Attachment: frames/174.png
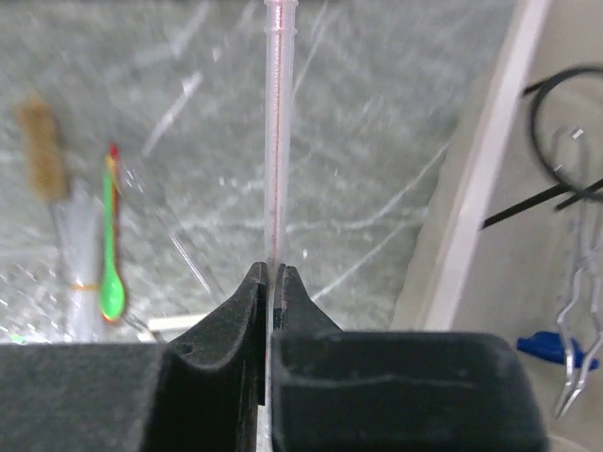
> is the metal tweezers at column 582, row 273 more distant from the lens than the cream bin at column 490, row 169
Yes.
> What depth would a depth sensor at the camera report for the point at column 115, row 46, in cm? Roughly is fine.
36 centimeters.
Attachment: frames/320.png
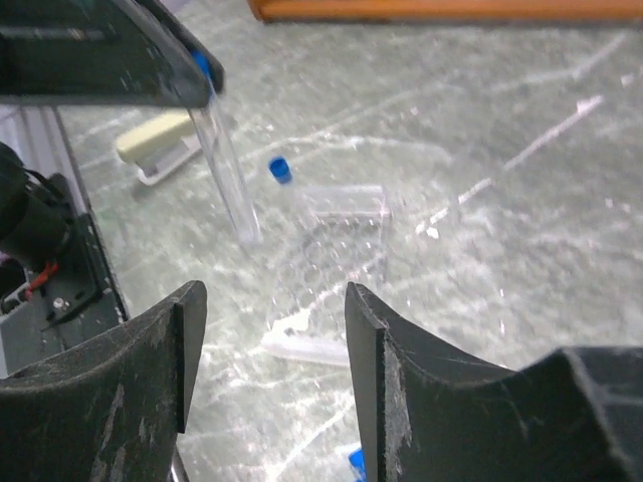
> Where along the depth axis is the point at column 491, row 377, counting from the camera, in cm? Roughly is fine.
7 centimeters.
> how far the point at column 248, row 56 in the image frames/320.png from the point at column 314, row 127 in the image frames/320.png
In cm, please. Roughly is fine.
16 centimeters.
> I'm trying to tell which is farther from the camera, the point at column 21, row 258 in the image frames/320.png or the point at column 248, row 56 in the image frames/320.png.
The point at column 248, row 56 in the image frames/320.png.
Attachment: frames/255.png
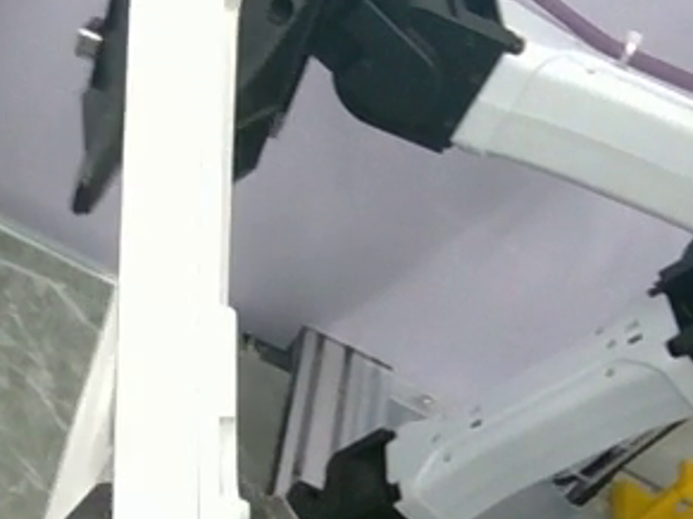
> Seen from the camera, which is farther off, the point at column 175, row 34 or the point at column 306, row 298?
The point at column 306, row 298.
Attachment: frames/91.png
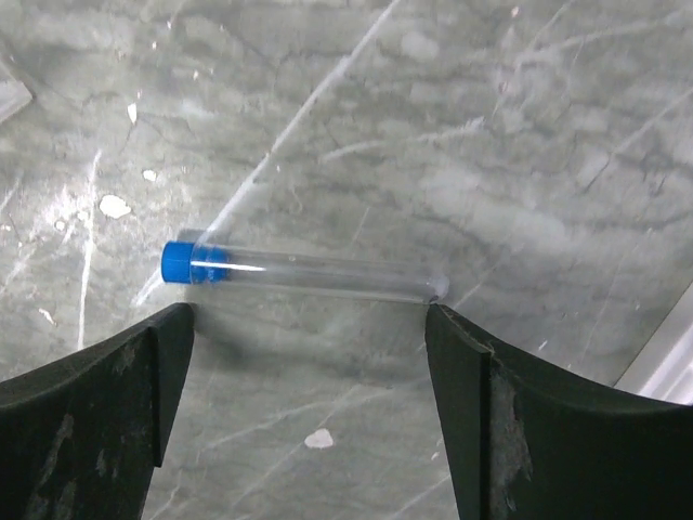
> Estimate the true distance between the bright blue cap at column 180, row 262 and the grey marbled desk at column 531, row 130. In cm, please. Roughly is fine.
11 centimeters.
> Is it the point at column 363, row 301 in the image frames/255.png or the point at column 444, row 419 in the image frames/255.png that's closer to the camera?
The point at column 444, row 419 in the image frames/255.png.
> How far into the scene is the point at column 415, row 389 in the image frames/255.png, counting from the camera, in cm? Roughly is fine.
98 centimeters.
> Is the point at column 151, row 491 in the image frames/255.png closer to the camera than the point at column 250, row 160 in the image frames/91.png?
Yes.
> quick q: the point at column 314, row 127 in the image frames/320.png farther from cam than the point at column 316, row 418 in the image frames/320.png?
Yes.
